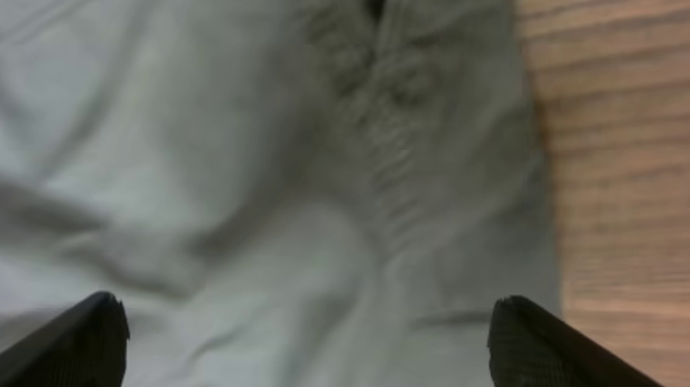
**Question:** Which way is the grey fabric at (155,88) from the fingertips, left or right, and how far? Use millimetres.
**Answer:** 53 mm to the left

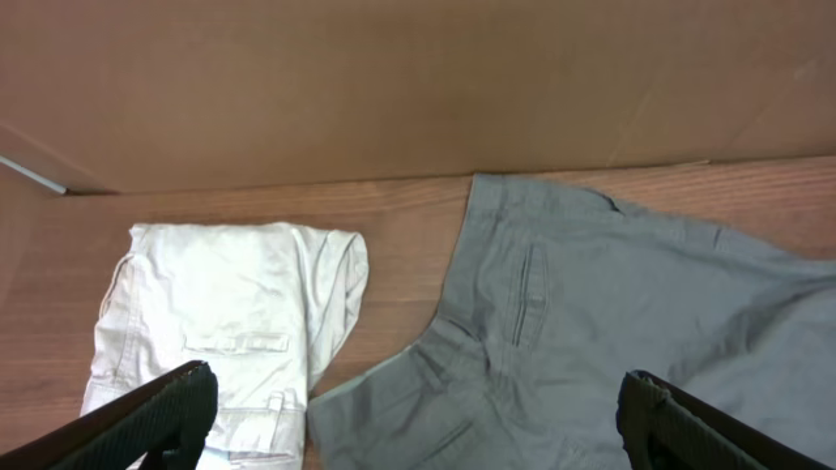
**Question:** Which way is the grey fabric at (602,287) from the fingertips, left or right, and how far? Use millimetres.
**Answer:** 211 mm to the right

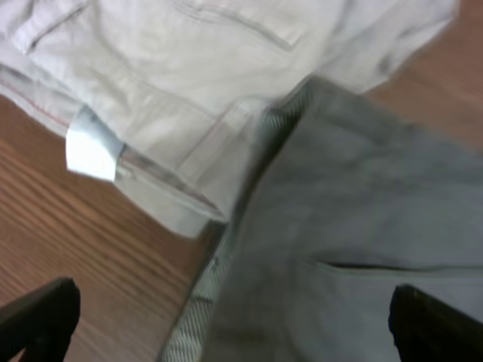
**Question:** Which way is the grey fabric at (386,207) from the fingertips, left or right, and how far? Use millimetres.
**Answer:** 105 mm to the right

